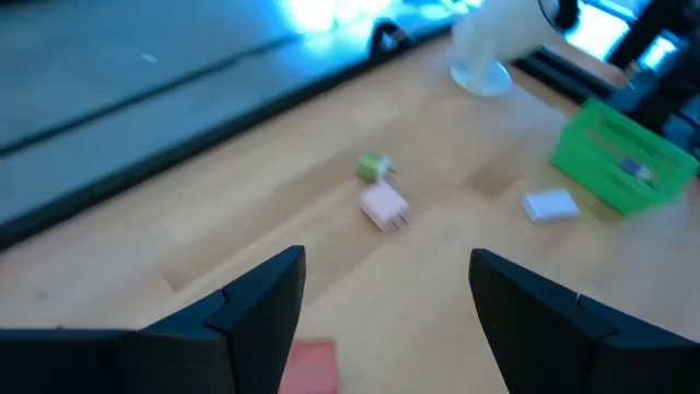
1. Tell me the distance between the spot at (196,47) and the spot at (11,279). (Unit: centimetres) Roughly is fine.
197
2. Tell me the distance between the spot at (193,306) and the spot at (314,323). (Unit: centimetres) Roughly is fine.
30
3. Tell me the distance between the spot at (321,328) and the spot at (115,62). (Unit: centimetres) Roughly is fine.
209
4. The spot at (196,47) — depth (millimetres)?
1978
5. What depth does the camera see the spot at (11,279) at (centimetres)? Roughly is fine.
34
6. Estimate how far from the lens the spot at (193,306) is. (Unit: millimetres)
67
